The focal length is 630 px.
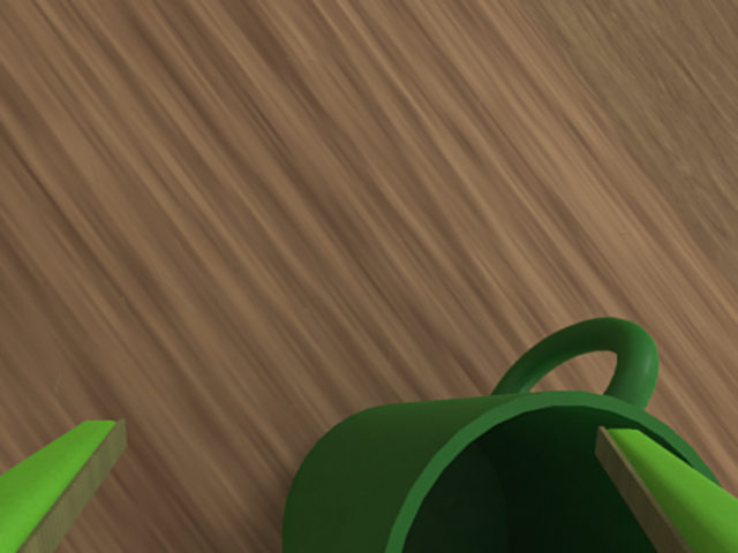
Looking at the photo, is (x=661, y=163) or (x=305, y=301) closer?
(x=305, y=301)

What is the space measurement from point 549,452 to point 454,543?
0.06 m

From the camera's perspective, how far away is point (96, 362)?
0.673 ft

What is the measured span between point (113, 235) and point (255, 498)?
10.1 centimetres

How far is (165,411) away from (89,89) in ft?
0.38

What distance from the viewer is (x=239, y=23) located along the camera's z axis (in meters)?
0.24

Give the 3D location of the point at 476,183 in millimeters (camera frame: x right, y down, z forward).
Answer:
(45, -38, 260)

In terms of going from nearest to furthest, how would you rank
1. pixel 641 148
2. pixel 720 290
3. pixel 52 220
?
pixel 52 220
pixel 720 290
pixel 641 148

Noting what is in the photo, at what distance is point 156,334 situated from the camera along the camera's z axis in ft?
0.70

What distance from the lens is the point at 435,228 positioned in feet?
0.82

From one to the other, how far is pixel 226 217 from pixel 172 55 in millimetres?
65

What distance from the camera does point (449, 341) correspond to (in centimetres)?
24.1

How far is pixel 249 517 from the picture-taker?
0.682ft

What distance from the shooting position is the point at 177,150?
22.8cm

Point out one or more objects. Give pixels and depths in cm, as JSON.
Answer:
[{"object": "mug", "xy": [498, 474], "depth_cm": 22.9}]

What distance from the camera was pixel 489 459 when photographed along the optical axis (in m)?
0.23

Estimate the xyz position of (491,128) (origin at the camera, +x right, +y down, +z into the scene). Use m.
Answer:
(0.052, -0.063, 0.268)

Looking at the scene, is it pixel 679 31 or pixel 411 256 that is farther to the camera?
pixel 679 31
